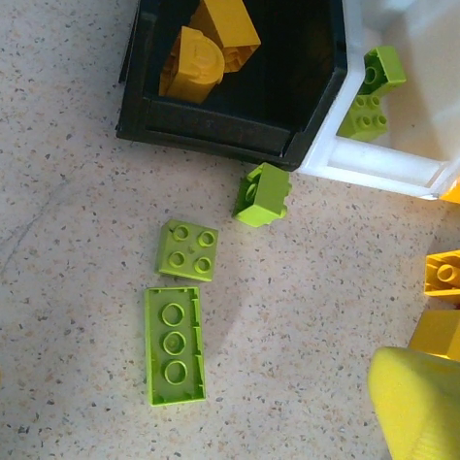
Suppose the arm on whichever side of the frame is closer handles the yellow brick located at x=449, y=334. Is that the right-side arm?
Yes.
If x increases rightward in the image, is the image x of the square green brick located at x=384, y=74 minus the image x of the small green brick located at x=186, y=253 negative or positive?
Positive.
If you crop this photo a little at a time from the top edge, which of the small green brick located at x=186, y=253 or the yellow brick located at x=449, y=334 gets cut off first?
The small green brick.
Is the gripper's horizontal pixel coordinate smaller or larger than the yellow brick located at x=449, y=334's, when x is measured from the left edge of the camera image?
Smaller.
